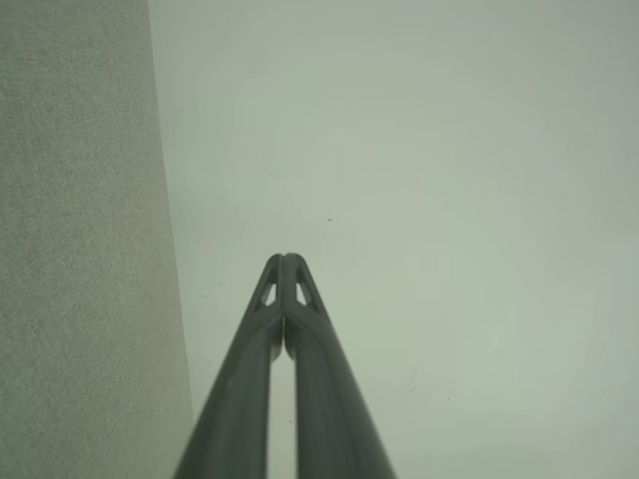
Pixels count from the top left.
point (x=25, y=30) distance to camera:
0.109 m
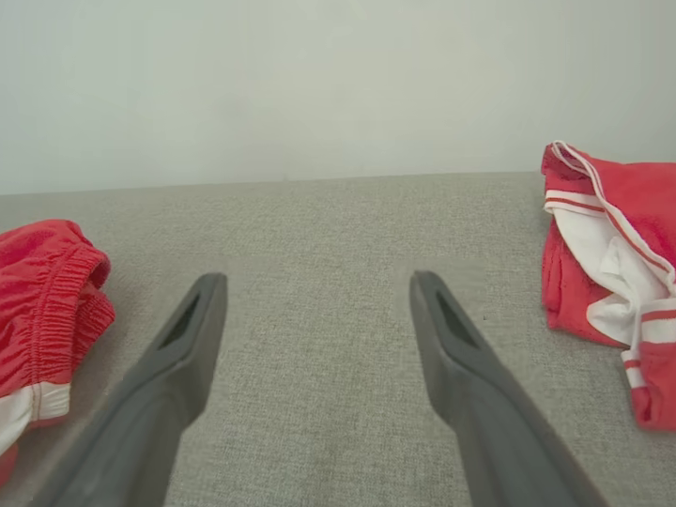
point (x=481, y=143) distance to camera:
0.528 m
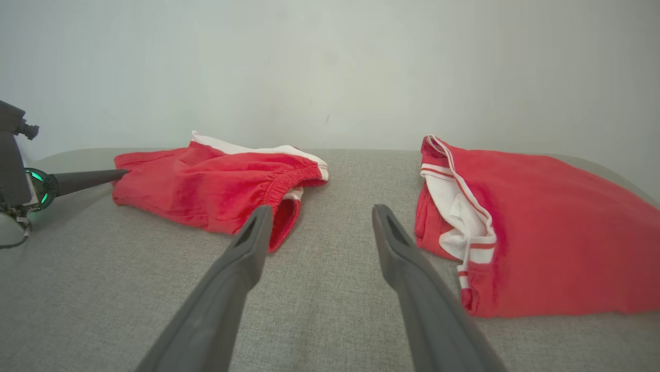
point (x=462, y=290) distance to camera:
0.172 m
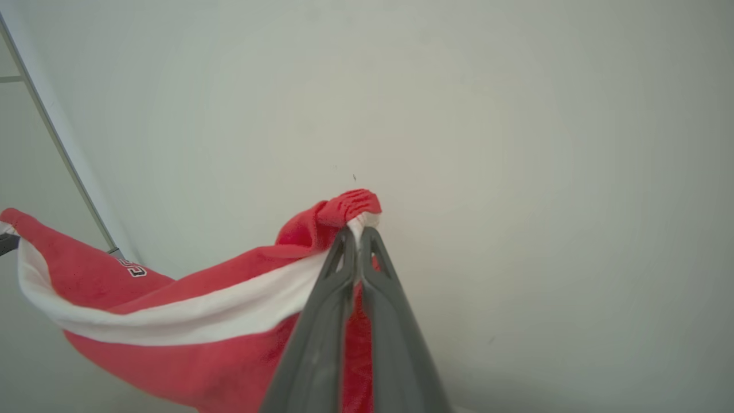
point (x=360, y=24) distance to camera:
0.305 m
